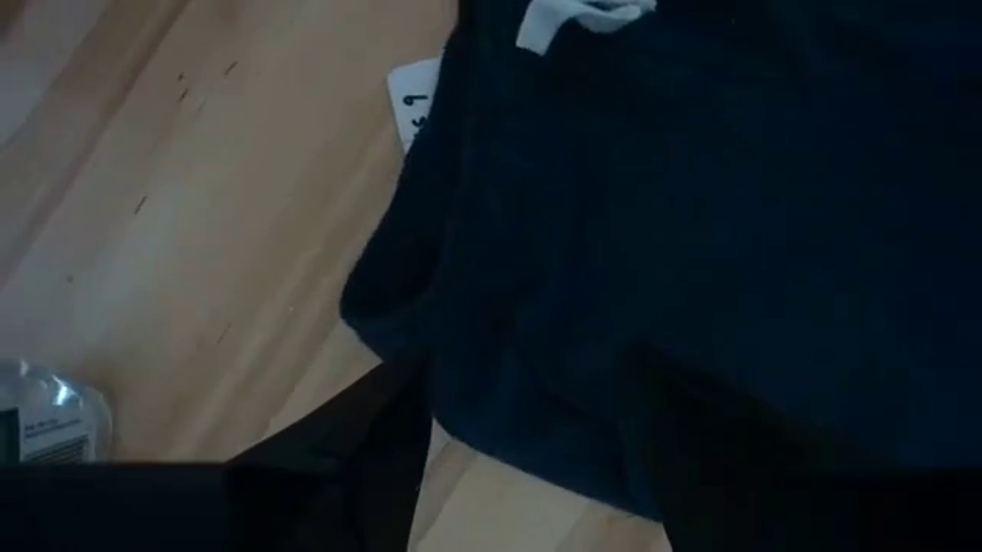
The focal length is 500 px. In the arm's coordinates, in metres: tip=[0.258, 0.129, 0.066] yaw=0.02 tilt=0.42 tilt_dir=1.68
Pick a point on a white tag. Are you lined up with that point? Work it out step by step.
White tag: pixel (408, 100)
Where the gripper would land: (532, 347)
Error right in the picture ≈ -0.044 m
Error up in the picture ≈ 0.091 m
Picture right, in the arm's axes = (cos(yaw), sin(yaw)) = (cos(0.02), sin(0.02)) = (1.000, 0.020)
Picture up, in the arm's axes = (-sin(yaw), cos(yaw)) = (-0.020, 1.000)
Move = error right × picture right + error up × picture up = -0.044 × (1.000, 0.020) + 0.091 × (-0.020, 1.000) = (-0.046, 0.090) m
New position = tip + move = (0.258, 0.129) + (-0.046, 0.090) = (0.212, 0.219) m
Distance to move = √((-0.046)² + 0.090²) = 0.101 m
Lined up (within 0.02 m)? 0.101 ≥ 0.02, so no
